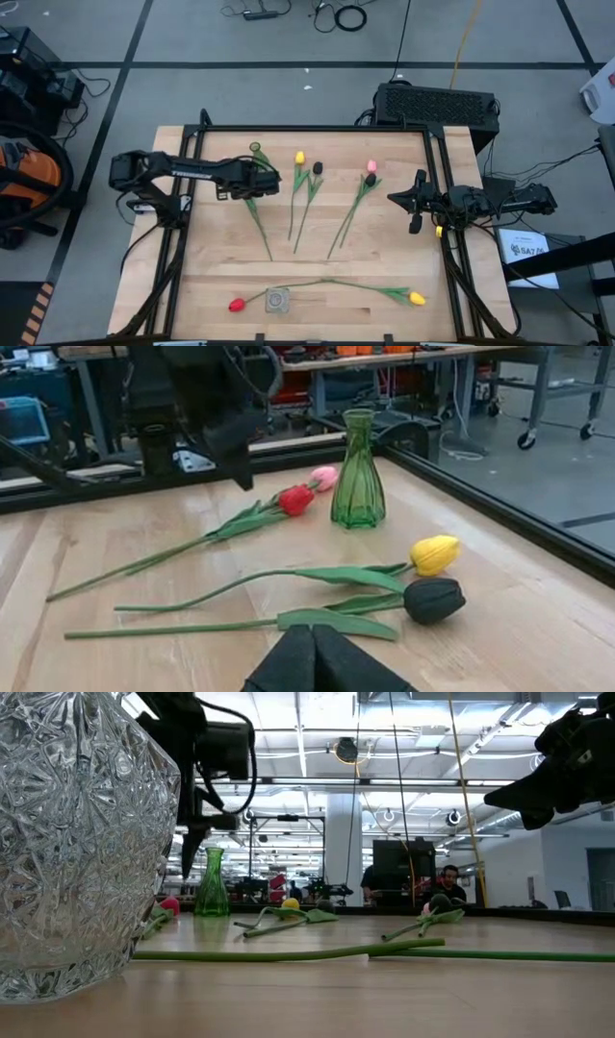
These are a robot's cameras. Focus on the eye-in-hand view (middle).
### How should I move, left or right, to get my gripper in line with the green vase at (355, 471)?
Right

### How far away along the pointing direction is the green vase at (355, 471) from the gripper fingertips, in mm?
431 millimetres

